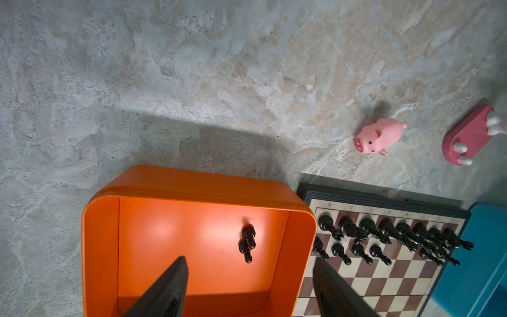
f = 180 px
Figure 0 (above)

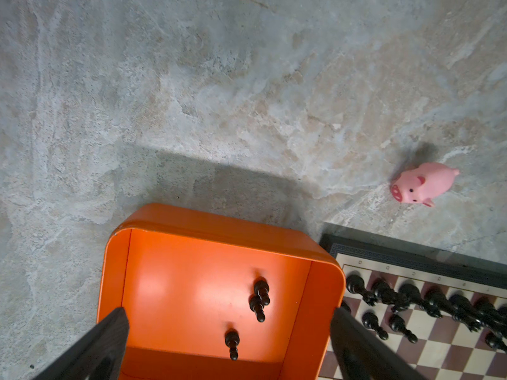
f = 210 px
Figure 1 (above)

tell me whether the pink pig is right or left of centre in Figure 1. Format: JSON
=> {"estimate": "right"}
